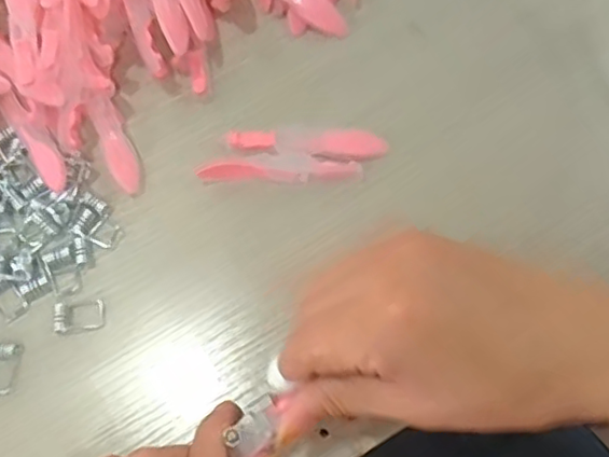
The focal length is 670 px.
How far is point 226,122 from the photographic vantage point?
0.34m

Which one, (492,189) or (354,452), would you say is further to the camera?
(492,189)

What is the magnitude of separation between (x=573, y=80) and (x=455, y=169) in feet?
0.25

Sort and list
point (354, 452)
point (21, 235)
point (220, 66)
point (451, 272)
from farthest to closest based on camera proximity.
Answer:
1. point (220, 66)
2. point (21, 235)
3. point (354, 452)
4. point (451, 272)

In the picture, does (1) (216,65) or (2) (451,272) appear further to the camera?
(1) (216,65)

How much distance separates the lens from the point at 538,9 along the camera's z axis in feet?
1.17

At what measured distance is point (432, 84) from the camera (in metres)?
0.35

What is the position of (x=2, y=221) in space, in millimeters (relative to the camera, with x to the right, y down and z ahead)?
(-148, -4, 324)

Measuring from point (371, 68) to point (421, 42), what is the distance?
0.03 m

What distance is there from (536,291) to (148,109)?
0.703 ft

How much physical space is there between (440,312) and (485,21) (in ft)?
0.67

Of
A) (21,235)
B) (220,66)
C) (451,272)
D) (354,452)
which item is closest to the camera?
(451,272)

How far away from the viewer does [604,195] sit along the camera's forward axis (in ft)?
1.07

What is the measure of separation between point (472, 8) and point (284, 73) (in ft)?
0.35

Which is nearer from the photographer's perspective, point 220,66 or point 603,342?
point 603,342

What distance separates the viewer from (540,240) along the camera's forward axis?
0.32 metres

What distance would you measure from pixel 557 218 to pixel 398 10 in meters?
0.14

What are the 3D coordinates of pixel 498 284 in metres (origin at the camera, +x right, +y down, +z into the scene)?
(0.068, 0.019, 0.235)

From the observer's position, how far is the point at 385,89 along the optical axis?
1.146ft

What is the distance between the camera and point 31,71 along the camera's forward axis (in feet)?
1.02

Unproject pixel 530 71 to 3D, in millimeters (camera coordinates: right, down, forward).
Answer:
(117, -81, 349)

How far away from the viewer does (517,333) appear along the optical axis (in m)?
0.23

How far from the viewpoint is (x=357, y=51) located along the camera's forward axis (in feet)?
1.17
